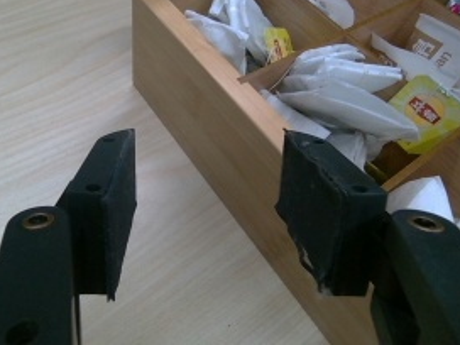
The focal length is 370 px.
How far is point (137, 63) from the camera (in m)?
0.23
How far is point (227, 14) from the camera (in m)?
0.19
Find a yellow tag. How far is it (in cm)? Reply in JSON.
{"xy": [427, 104], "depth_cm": 16.5}
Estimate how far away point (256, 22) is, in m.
0.20
